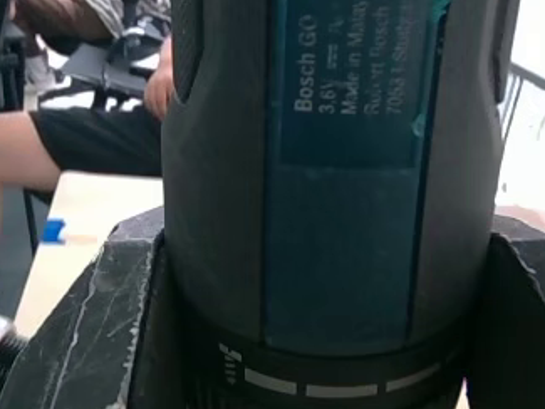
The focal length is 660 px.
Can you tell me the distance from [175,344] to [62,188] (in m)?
0.612

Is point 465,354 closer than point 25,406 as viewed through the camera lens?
No

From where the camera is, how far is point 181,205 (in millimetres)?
71

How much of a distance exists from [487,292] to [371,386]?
0.72 inches

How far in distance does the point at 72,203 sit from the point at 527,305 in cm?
60.1

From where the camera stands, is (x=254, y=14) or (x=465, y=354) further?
(x=465, y=354)

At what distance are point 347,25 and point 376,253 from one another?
23 millimetres

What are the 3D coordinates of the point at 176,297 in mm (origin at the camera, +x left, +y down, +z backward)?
(11, 11, -80)

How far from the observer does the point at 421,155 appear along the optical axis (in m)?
0.063

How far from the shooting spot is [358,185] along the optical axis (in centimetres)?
6.4

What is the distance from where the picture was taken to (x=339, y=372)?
7.4 cm

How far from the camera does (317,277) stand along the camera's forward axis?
6.8cm

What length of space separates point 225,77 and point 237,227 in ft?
0.050

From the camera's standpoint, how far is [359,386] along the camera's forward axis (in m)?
0.075

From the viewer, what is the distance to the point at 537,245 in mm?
75

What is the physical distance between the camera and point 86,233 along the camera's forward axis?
0.584 m

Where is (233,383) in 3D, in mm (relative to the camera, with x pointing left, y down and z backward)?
(4, 20, -78)

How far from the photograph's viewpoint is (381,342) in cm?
7.2

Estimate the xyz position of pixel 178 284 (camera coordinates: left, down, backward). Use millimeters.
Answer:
(11, 9, -78)

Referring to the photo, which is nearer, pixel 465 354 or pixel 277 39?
pixel 277 39
